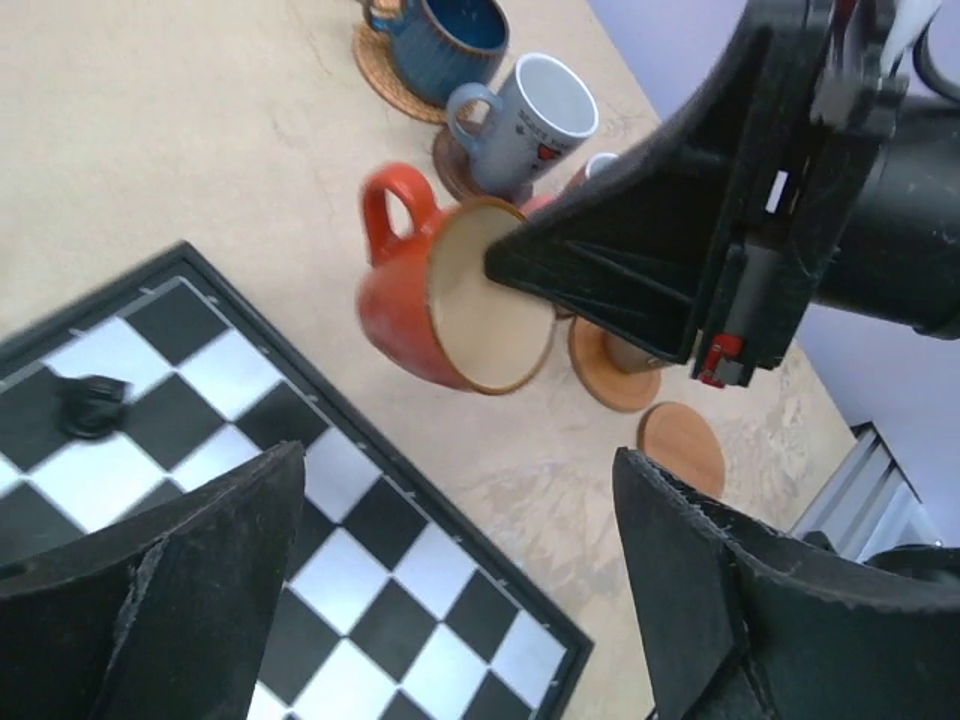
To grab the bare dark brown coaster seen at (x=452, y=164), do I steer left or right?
left
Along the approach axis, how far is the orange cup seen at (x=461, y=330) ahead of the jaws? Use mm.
approx. 68 millimetres
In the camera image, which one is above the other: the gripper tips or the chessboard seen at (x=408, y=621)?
the gripper tips
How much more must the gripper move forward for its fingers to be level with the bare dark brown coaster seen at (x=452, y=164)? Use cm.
approx. 32.9 centimetres
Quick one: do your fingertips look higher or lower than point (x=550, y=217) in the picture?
lower
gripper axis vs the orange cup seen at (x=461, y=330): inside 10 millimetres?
nope
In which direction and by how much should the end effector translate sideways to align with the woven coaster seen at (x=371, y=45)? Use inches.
left by 3.2 inches
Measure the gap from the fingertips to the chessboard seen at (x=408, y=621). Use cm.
approx. 17.5 centimetres
